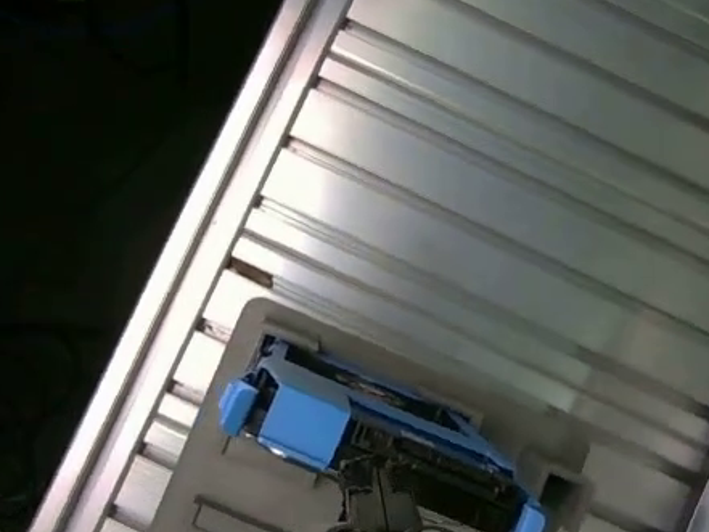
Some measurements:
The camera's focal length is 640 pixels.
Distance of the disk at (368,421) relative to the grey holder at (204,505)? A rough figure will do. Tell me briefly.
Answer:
Close to 18 centimeters.
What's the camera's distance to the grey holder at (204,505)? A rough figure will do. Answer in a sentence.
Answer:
It's 35 centimeters away.
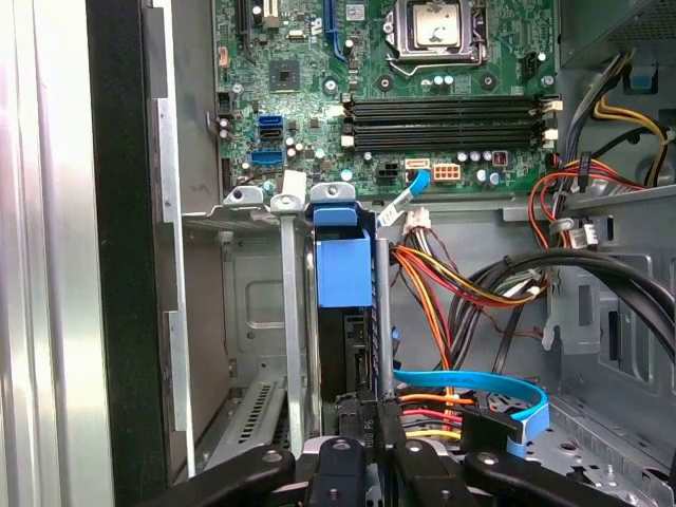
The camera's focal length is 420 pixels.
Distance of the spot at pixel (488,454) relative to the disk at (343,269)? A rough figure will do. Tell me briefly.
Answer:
Close to 8 centimeters.
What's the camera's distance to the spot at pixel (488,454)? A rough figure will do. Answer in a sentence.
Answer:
It's 11 centimeters away.
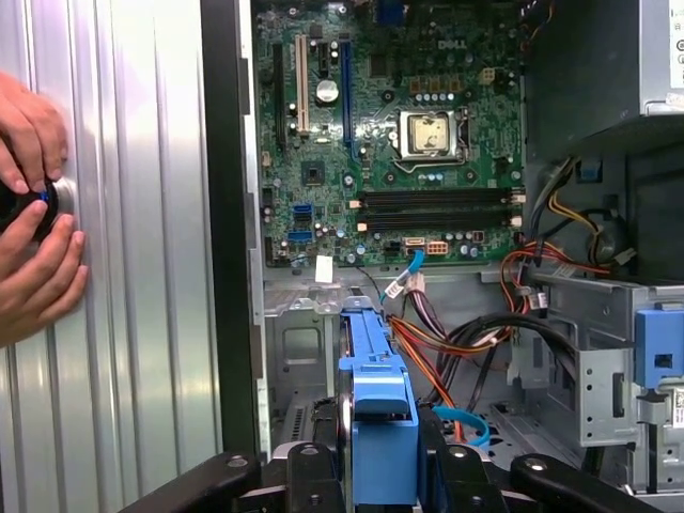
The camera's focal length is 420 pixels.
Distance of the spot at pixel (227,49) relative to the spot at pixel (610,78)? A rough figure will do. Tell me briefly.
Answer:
Close to 25 centimeters.
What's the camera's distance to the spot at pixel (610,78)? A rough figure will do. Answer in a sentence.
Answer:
It's 28 centimeters away.
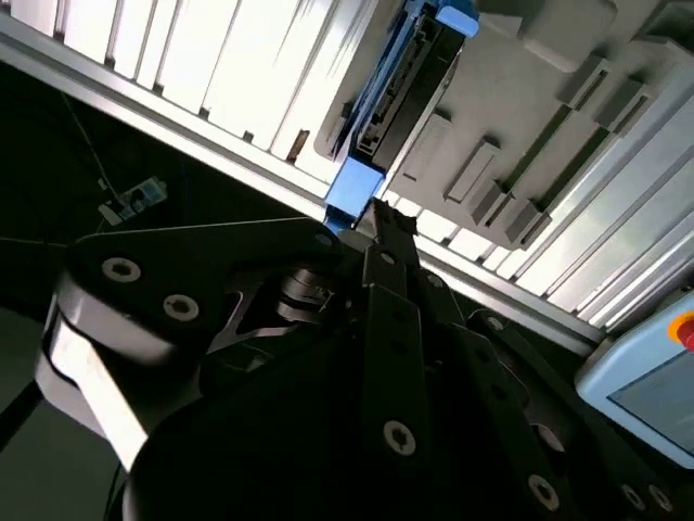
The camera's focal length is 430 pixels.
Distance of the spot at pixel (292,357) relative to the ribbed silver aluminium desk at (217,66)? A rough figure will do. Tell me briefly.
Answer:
Close to 31 centimeters.
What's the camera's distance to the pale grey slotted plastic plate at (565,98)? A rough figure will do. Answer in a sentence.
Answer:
It's 31 centimeters away.
